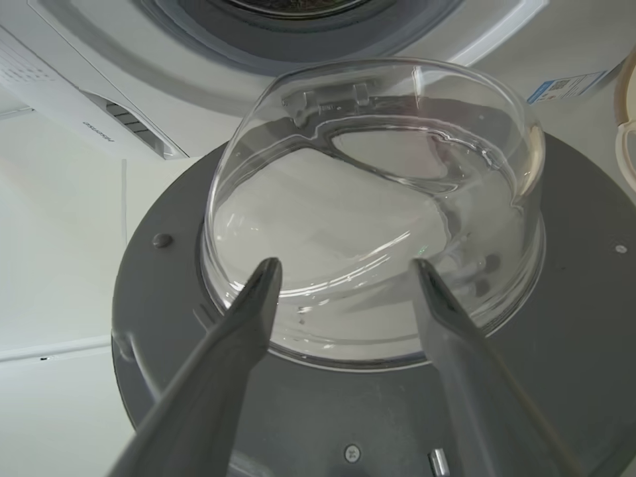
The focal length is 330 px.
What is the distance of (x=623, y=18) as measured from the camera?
1.038ft

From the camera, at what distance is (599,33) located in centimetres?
33.7

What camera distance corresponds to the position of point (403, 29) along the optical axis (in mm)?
348

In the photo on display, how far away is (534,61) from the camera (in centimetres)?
37.6
